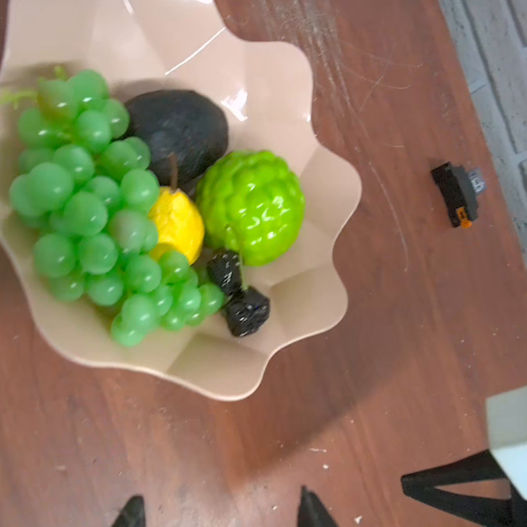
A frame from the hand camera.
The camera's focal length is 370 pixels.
1. If you listed the objects in the order a Hebrew reader scans a line, which comes last, the grapes at 82,207 or the lemon?
The grapes.
2. After trading the spots of the grapes at 82,207 and the bumpy green ball, which way would the bumpy green ball have moved in the picture, right or left?
Left.
3. Measuring distance in pixels from the image's bottom edge, which of the lemon or the dark avocado is farther?
The dark avocado.
